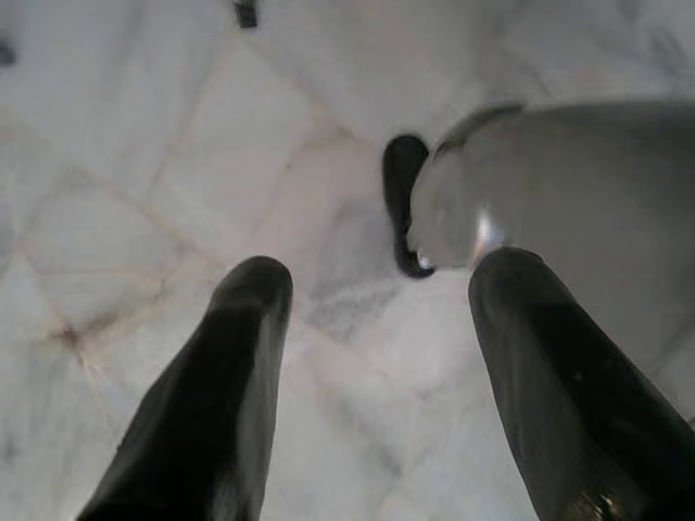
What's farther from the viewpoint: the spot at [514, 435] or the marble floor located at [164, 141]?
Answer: marble floor located at [164, 141]
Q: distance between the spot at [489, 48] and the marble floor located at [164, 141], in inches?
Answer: 16.9
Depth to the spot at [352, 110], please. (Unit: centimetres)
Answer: 55.9
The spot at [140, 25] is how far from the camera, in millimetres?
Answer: 534
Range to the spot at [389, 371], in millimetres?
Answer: 638
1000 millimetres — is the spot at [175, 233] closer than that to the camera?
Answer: Yes.
